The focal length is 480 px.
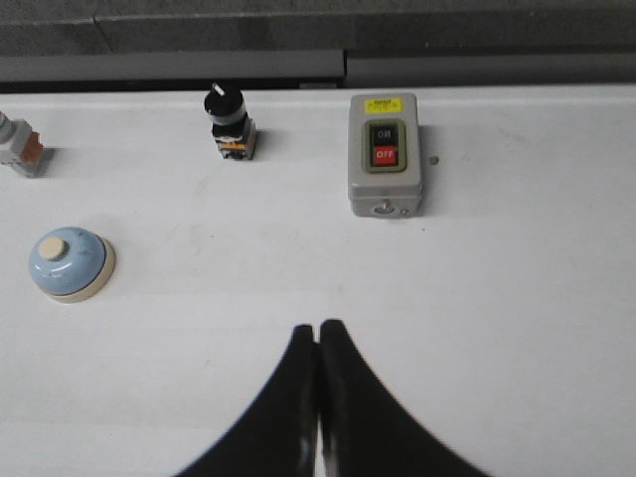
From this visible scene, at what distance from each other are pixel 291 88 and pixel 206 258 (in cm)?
20.2

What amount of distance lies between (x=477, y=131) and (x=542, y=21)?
9.9 centimetres

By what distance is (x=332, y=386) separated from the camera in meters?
0.085

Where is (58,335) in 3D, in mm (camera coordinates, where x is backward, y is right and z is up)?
(-386, -207, -84)

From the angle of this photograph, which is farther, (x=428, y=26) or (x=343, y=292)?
(x=428, y=26)

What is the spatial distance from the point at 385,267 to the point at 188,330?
161 mm

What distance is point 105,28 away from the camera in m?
0.429

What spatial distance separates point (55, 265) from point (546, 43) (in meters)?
0.438

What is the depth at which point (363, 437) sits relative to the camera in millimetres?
69

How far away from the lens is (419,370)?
34.5cm

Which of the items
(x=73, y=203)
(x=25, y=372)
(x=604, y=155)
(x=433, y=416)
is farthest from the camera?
(x=73, y=203)

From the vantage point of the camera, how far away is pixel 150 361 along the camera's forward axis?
1.211 feet

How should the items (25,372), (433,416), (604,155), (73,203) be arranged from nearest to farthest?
(433,416)
(25,372)
(604,155)
(73,203)

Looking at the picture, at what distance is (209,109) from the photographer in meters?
0.400

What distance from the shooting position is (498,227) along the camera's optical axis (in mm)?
393

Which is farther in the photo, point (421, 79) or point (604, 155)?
point (421, 79)

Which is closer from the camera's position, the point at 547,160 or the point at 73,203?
the point at 547,160

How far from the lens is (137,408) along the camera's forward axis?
0.352m

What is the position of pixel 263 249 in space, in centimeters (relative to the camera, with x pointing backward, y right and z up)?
(-40.6, -4.9, -1.8)

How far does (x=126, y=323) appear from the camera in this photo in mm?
386

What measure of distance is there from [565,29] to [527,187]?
0.132 meters

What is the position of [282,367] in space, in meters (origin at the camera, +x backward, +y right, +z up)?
(-0.091, -0.007, -0.026)
